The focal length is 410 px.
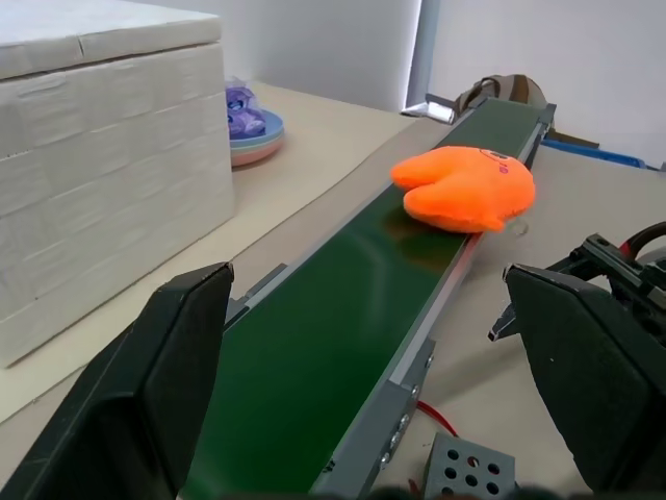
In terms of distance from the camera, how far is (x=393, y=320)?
225 millimetres

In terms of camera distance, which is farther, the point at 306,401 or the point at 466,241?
the point at 466,241

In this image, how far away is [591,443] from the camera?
70 millimetres

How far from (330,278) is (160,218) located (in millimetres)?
171

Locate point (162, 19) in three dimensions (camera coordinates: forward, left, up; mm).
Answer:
(299, 125, 172)

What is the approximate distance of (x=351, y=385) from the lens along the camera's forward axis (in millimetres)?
190

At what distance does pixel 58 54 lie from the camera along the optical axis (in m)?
0.236

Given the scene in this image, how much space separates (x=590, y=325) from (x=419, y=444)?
194mm

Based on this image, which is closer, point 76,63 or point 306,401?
point 306,401

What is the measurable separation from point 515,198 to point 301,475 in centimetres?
23.8

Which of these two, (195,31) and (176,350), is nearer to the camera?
(176,350)

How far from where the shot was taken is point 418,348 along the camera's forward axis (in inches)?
8.28

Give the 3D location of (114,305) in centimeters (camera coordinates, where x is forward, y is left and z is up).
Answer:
(31.3, 16.7, -4.1)

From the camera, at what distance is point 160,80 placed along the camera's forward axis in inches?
11.85

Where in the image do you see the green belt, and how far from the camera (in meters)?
(343,302), 0.235 meters

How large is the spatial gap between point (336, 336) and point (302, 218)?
23.7 centimetres

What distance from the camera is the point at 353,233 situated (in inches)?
11.52

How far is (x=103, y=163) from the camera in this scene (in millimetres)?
278
